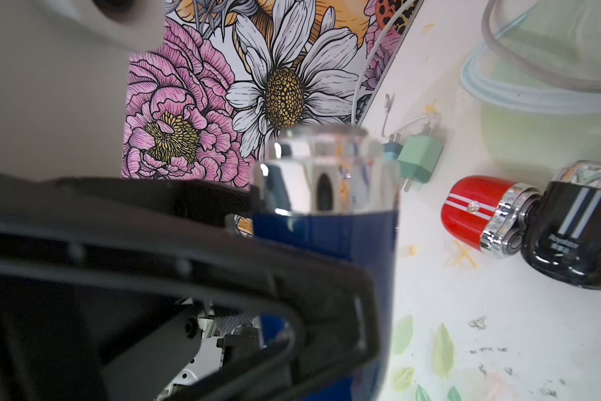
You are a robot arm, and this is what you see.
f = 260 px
Query: If a ripple spread out evenly in all directions from the camera, which object would it pass first, the red shaver or the green charger?
A) the green charger
B) the red shaver
Result: B
Query: If you set aside whichever of the red shaver and the green charger is farther from the camera, is the red shaver what remains?
A) yes
B) no
Result: A
Query: If the red shaver were pushed sideways toward the image's middle, would it go left or right?
A) left
B) right
Result: A
Query: Suppose another picture is butted against this photo's right edge. Is the green charger nearer that shared border than the opposite edge?
A) yes
B) no
Result: A
